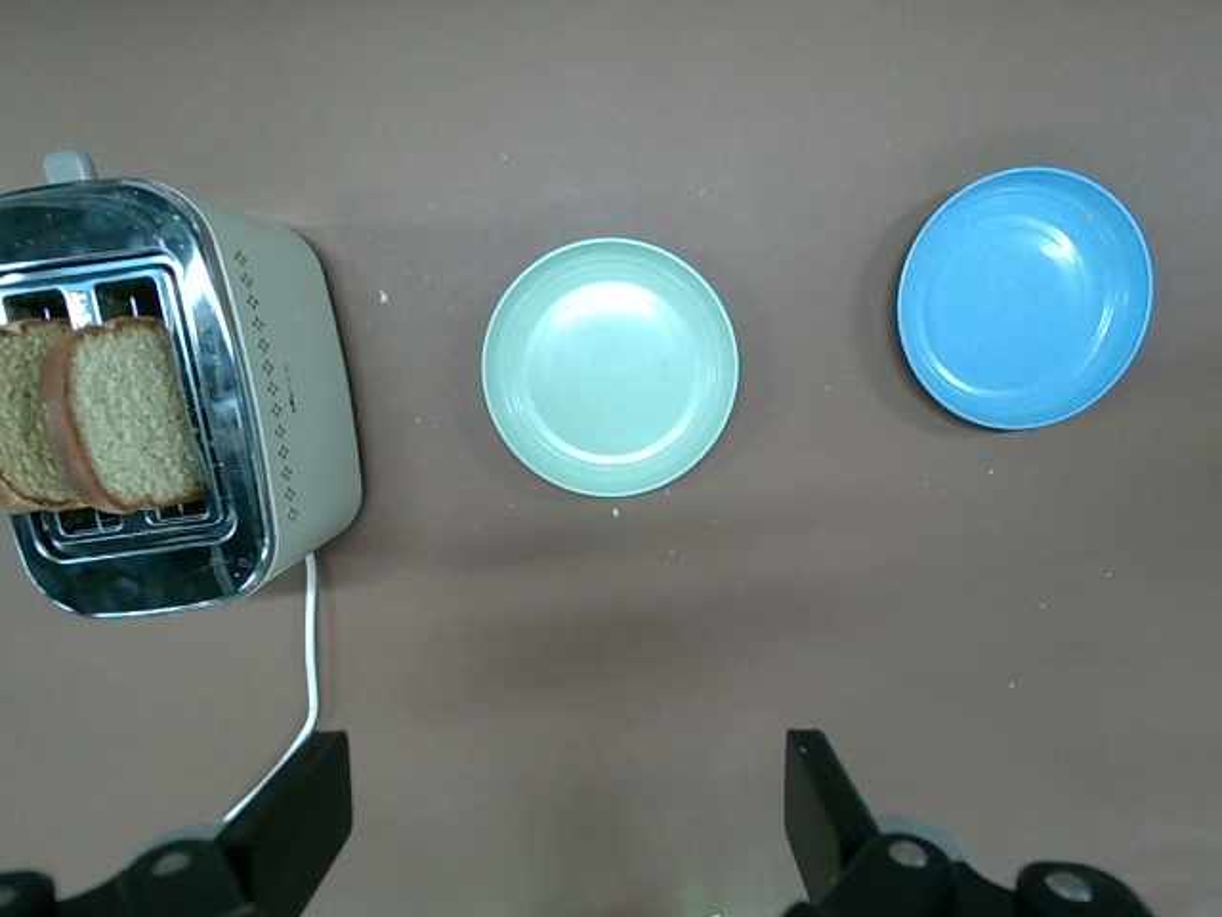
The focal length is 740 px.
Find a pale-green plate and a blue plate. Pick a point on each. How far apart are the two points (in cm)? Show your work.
Pale-green plate: at (608, 365), depth: about 59.1 cm
Blue plate: at (1028, 295), depth: about 58.0 cm
Difference in the image plane: about 33.6 cm
Depth difference = 59.1 - 58.0 = 1.1 cm
Distance = sqrt(difference in the image plane^2 + depth difference^2) = sqrt(33.6^2 + 1.1^2) = 33.6 cm
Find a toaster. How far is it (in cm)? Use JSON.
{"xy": [287, 381], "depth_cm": 47.5}
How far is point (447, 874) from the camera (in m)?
0.672
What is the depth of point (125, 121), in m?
0.565
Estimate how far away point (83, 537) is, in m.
0.432
